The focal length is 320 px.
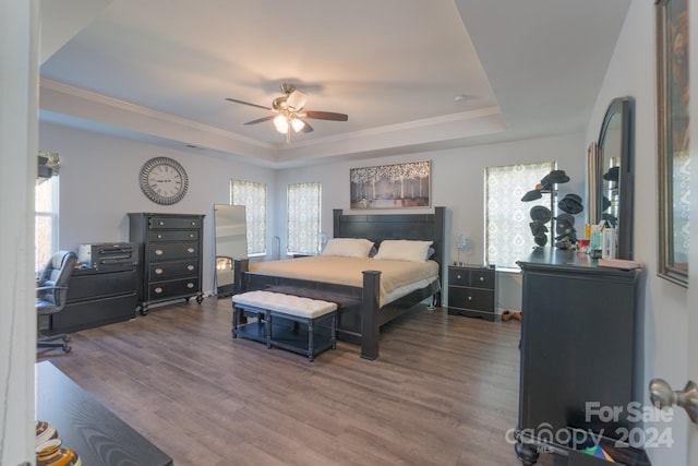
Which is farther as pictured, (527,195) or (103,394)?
(527,195)

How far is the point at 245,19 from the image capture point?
233cm

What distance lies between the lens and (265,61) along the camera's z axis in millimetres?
2920

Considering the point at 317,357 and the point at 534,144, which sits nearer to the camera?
the point at 317,357

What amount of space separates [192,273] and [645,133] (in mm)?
5334

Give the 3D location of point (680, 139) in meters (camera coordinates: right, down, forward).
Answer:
(1.06, -0.30, 1.03)

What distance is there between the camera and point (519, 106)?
322cm

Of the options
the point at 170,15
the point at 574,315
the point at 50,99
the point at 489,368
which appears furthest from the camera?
the point at 50,99

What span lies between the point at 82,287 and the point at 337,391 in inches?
135

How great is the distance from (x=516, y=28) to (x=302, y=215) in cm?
512

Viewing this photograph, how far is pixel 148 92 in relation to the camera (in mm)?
3623

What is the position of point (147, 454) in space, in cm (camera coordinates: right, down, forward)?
(-55, 60, 87)

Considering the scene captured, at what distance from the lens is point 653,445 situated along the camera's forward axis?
4.28 feet

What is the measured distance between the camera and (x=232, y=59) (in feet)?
9.46

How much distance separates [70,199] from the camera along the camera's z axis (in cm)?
405

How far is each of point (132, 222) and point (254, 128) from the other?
2.24 metres

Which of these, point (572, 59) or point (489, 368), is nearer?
point (572, 59)

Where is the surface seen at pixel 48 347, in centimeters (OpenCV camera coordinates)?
(-296, 113, 315)

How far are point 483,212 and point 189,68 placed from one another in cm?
409

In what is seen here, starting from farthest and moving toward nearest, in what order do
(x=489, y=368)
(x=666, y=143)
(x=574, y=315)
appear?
(x=489, y=368) > (x=574, y=315) > (x=666, y=143)

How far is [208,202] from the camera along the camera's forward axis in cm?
562

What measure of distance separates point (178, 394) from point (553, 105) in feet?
13.8

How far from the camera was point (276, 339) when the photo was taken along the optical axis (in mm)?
3371
